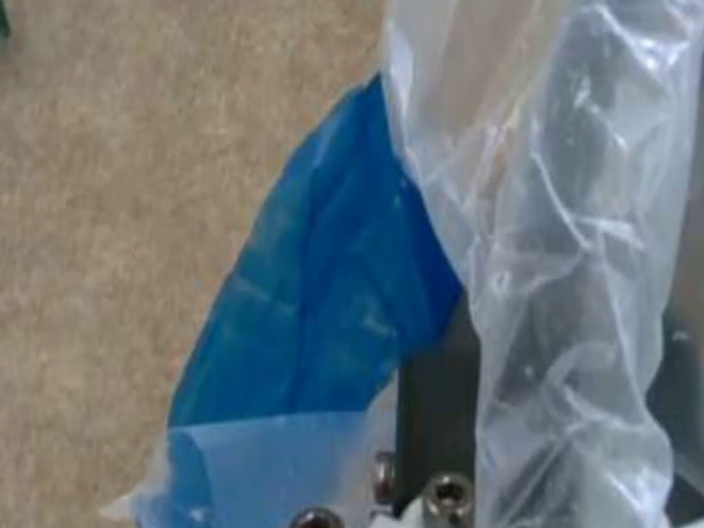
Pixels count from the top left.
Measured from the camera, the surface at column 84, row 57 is 0.591 m away.
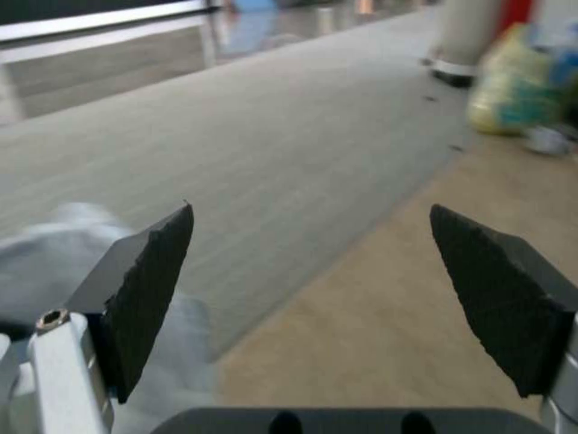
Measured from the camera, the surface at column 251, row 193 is 1.034 m away.
